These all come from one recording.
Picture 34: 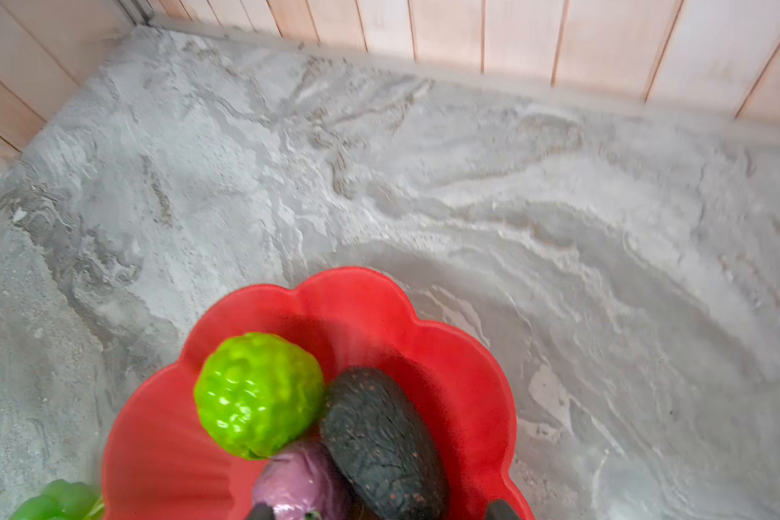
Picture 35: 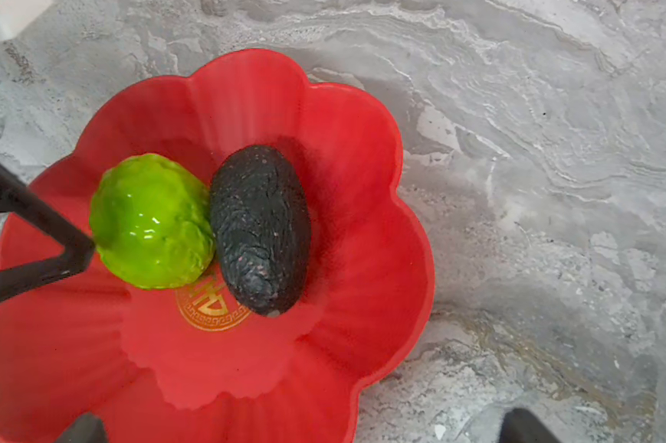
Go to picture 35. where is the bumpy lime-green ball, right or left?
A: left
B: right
A
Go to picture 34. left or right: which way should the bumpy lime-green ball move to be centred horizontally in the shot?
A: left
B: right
B
